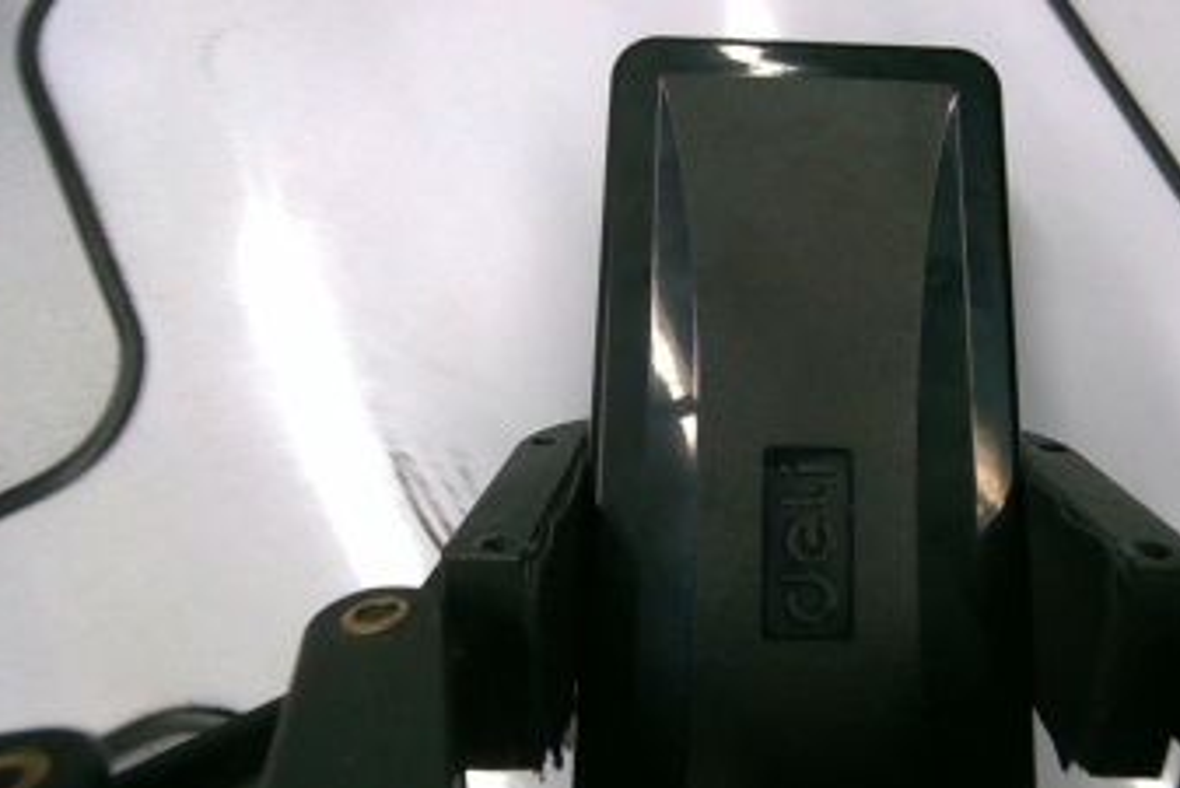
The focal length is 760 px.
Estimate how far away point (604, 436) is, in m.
0.079
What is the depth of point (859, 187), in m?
0.083
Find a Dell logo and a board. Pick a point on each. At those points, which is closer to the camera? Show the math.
Dell logo: pixel (807, 541), depth ~ 7.6 cm
Board: pixel (320, 316), depth ~ 11.8 cm
Comparison: 7.6 < 11.8
Closer: Dell logo
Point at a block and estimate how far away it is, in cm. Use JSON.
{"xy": [810, 316], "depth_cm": 8.0}
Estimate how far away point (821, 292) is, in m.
0.080
